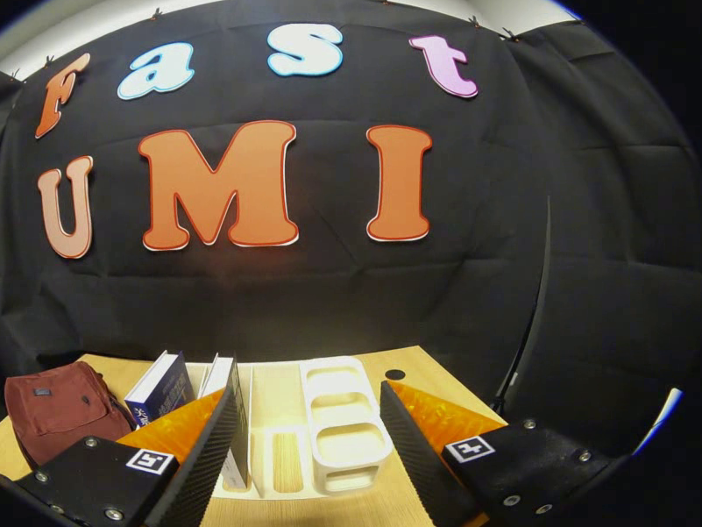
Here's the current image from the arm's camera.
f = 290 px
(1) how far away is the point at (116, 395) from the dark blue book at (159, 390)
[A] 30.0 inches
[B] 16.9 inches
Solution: B
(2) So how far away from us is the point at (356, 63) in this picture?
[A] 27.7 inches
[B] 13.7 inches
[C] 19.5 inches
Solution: C
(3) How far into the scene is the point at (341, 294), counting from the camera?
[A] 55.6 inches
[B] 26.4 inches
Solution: B
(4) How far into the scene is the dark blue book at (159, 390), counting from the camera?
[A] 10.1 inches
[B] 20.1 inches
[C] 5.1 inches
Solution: A
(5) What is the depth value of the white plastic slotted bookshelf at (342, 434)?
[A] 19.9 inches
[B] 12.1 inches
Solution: B
